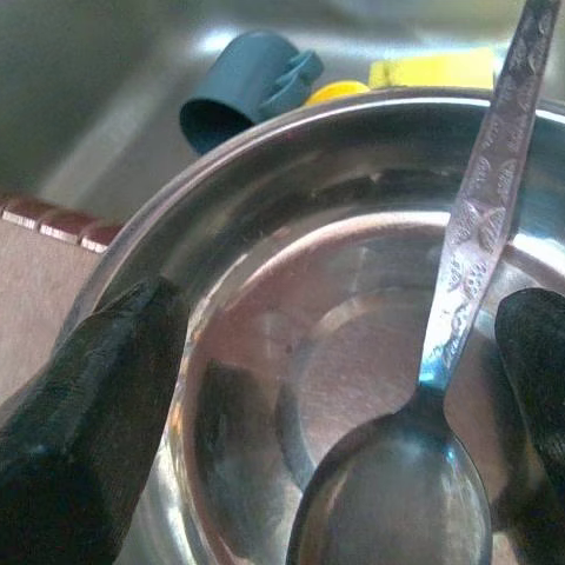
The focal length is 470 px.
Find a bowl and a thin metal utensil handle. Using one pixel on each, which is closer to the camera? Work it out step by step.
Bowl: at (296, 238), depth ≈ 14.7 cm
Thin metal utensil handle: at (477, 234), depth ≈ 10.6 cm
Depths: 10.6 < 14.7
Closer: thin metal utensil handle
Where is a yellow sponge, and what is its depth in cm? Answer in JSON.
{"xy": [469, 70], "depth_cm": 35.2}
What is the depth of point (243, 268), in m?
0.145
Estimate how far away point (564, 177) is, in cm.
12.4
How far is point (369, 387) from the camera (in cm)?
12.2
